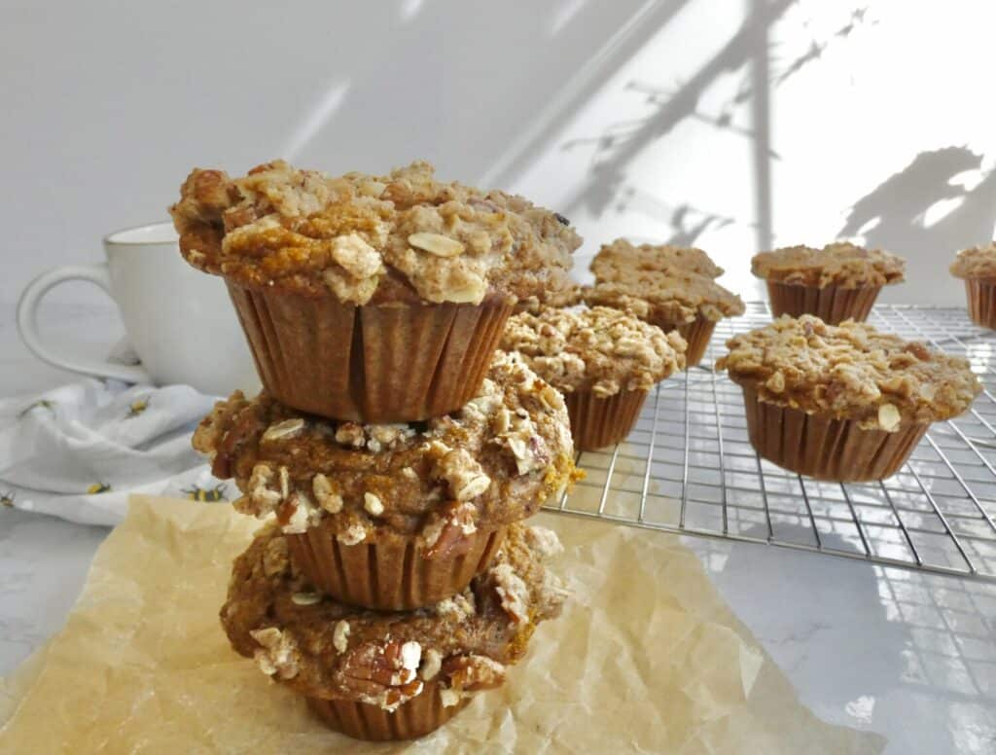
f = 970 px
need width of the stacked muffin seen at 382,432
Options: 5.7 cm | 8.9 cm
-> 8.9 cm
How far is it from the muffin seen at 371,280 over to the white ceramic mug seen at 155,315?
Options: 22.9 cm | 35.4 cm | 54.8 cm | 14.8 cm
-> 22.9 cm
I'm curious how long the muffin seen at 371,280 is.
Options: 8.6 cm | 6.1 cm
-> 8.6 cm
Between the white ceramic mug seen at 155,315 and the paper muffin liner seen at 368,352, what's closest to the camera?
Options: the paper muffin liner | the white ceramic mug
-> the paper muffin liner
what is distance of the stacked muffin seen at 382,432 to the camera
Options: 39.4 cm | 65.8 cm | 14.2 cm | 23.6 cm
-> 23.6 cm
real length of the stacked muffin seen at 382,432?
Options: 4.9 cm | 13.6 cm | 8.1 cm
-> 13.6 cm
